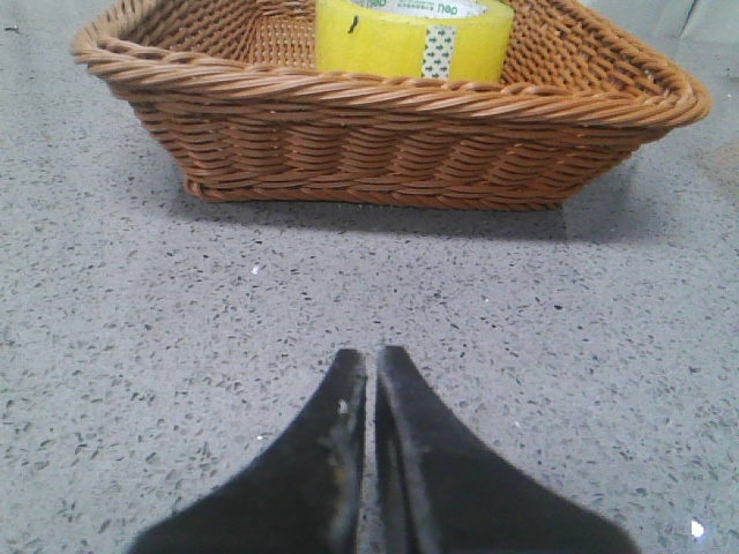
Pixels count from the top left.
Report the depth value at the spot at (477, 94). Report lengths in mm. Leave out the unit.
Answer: 197
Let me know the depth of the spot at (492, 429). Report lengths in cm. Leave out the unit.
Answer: 16.4
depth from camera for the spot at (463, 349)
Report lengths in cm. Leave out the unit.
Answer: 18.9
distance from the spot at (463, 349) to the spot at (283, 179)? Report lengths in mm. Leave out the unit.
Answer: 105
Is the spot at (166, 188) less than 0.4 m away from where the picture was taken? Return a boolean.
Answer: true
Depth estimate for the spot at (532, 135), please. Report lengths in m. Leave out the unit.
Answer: 0.211
